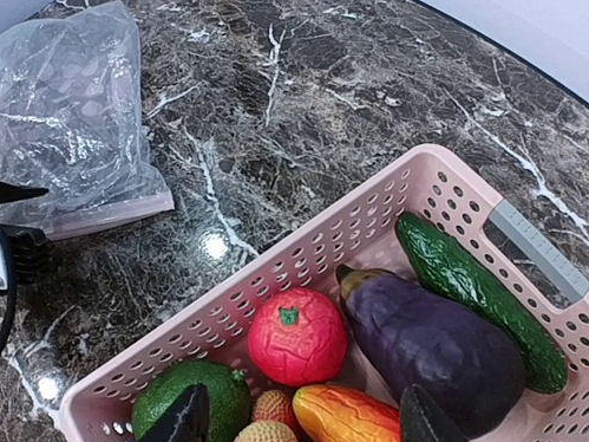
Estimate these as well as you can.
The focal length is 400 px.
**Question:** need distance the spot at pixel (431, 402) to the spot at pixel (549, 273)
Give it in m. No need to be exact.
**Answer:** about 0.18 m

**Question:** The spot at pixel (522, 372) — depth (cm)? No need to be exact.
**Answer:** about 20 cm

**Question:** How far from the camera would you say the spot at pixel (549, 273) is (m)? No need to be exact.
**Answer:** about 0.21 m

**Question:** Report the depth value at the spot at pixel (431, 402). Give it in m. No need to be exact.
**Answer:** about 0.08 m

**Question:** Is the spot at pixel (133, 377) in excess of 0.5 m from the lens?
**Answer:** no

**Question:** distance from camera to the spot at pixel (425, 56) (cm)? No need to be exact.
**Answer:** about 41 cm

